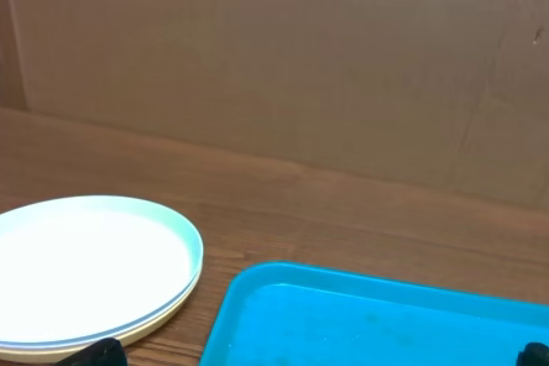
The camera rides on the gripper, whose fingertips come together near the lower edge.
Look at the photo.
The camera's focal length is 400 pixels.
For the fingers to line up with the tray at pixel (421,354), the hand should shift 3 inches to the right.
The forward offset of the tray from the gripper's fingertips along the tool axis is 7 inches.
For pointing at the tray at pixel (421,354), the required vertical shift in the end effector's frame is down.
